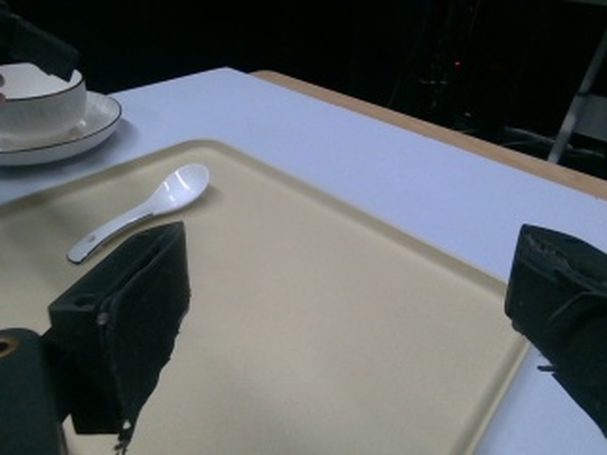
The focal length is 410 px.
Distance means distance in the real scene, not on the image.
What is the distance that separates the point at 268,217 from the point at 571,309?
30.0cm

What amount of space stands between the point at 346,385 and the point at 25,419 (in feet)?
0.67

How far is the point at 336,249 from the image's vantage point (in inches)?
12.97

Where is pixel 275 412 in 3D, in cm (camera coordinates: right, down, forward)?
(-1.5, 9.9, 21.9)

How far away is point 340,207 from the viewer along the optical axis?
0.37m

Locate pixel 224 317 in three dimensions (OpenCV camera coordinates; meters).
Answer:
(-0.051, 0.059, 0.270)

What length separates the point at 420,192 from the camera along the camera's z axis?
0.41 m

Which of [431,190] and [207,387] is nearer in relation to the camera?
[207,387]

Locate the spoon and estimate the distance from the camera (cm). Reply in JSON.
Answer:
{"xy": [143, 215], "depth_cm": 35.4}

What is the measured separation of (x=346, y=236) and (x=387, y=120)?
1.045 feet

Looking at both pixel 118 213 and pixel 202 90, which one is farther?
pixel 202 90

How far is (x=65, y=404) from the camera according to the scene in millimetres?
66

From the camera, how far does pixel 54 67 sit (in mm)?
285

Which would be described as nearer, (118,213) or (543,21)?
(118,213)

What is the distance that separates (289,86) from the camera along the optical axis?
2.301 feet

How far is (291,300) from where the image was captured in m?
0.28

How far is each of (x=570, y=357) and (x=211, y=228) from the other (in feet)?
0.98

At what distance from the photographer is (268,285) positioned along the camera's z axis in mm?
295
